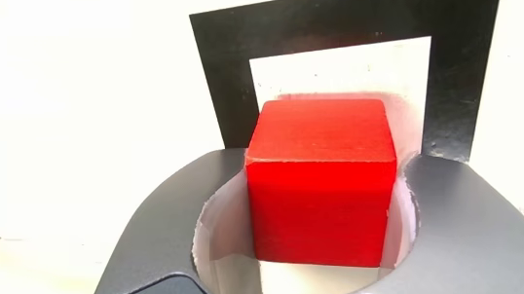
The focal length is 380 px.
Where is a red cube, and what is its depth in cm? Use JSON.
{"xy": [321, 159], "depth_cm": 10.0}
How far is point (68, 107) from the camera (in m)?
0.164
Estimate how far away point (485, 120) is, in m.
0.137
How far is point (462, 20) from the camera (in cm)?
11.8
